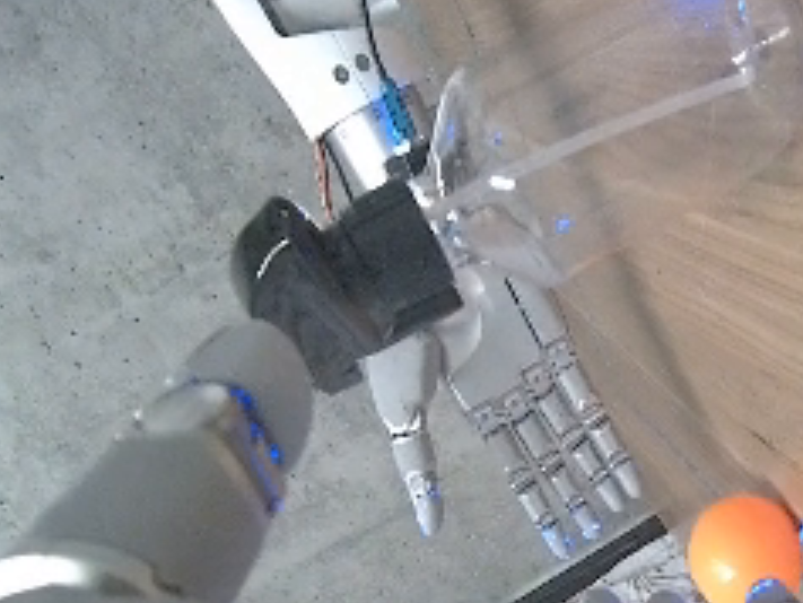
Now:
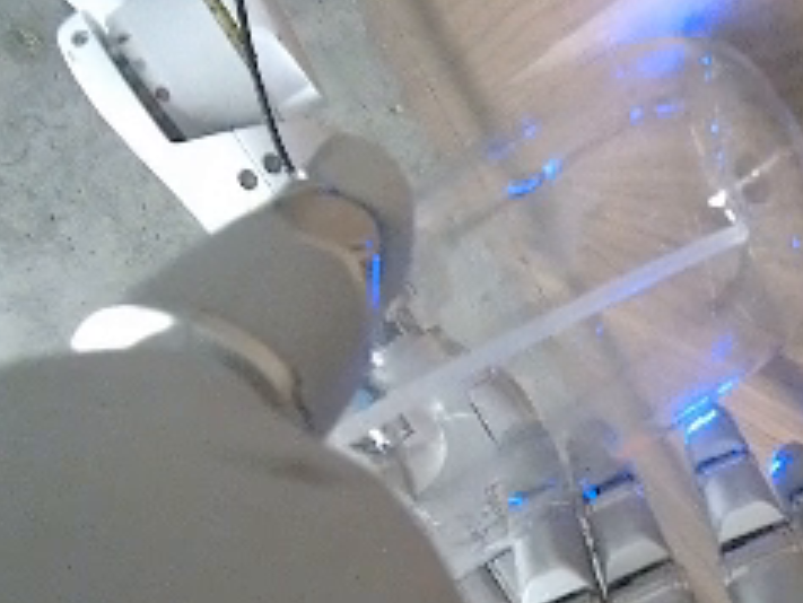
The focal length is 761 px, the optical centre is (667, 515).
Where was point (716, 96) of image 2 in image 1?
out of view
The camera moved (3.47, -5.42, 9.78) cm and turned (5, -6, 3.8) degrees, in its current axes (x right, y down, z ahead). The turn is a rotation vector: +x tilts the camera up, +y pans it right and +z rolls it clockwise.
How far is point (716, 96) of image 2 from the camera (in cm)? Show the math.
Same point in image 1: out of view, so can't triangulate
Depth ≈ 12.7 cm
